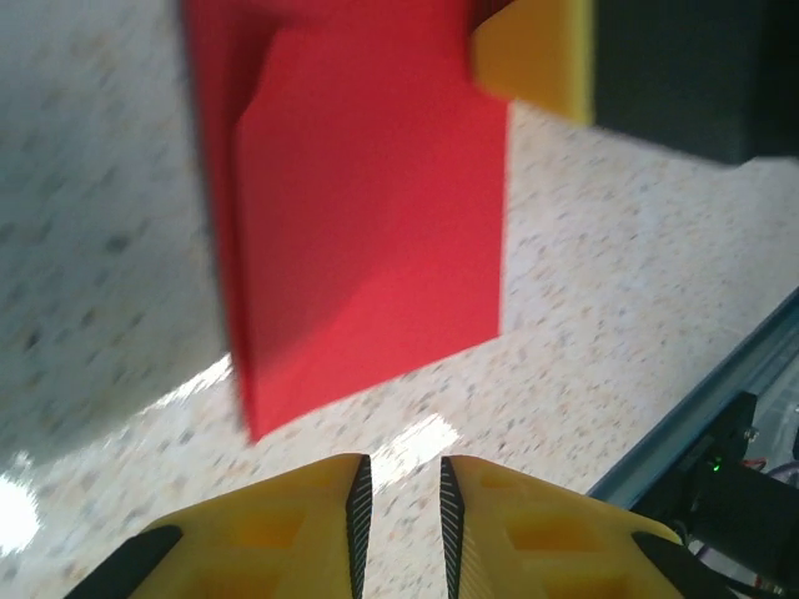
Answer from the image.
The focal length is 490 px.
I want to know the distance between the gripper fingertips and the paper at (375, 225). Reply in plain English.
The gap is 2.6 inches.
Which way is the rail from the gripper, left or right? Reply in plain English.
Should be right.
How far to go forward till I'm level with the rail? Reply in plain English.
Approximately 8.7 inches.
